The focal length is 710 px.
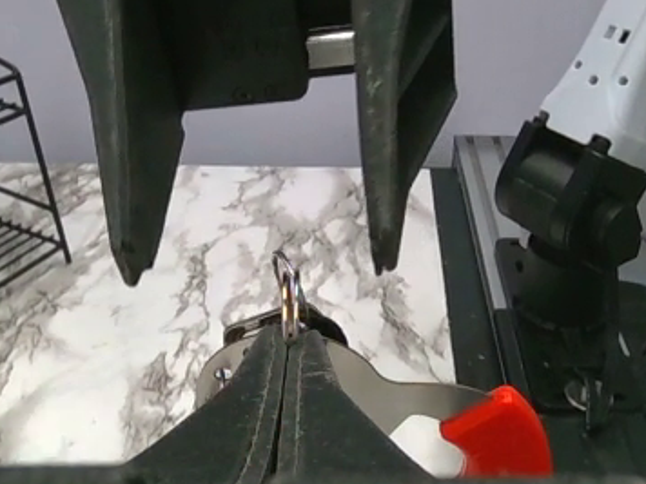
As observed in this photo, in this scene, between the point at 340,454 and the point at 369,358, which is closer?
the point at 340,454

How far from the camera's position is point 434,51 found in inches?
7.58

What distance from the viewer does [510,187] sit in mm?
469

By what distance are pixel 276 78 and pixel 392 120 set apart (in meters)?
0.07

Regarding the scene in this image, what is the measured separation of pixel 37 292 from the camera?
1.885 ft

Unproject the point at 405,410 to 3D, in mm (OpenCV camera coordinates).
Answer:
(18, 38, 158)

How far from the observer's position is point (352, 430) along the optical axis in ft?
0.30

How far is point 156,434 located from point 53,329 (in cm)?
14.3

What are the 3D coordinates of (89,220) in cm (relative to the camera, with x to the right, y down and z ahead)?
(-22.0, -2.0, 66.9)

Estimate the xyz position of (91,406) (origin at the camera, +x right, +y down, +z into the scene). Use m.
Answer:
(-0.153, 0.109, 0.466)

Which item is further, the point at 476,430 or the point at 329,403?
the point at 476,430

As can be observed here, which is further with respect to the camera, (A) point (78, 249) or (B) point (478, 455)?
(A) point (78, 249)

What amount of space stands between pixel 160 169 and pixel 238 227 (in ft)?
1.57

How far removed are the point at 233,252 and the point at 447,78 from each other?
0.44 meters

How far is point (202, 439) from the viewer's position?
88mm

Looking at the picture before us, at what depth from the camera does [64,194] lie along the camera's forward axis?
711 mm

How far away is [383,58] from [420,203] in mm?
546

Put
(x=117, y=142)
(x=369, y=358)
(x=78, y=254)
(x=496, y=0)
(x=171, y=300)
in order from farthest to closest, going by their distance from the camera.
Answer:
(x=496, y=0) > (x=78, y=254) > (x=171, y=300) > (x=369, y=358) > (x=117, y=142)

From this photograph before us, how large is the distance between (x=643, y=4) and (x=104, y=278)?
442 millimetres

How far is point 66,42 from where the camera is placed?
2.429ft

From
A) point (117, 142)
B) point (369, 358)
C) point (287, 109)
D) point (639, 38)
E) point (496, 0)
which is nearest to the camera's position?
point (117, 142)

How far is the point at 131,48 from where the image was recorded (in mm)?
167

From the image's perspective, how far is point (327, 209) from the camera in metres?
0.68
